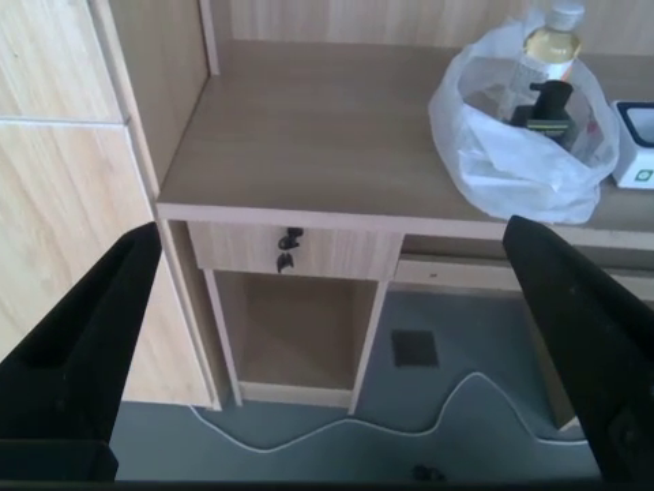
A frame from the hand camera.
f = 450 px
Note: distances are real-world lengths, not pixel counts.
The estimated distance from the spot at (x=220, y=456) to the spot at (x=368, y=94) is 31.6in.
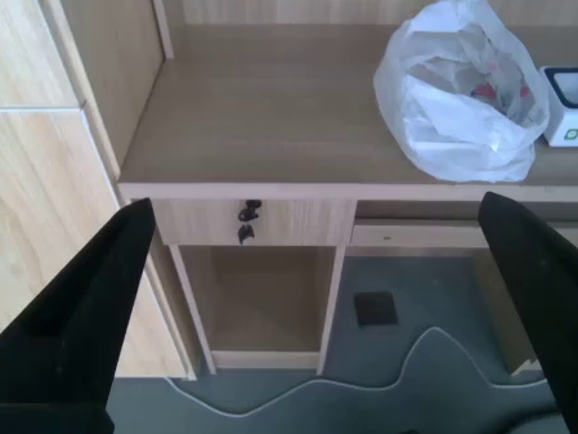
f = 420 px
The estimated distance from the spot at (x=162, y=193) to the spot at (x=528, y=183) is 18.5in.
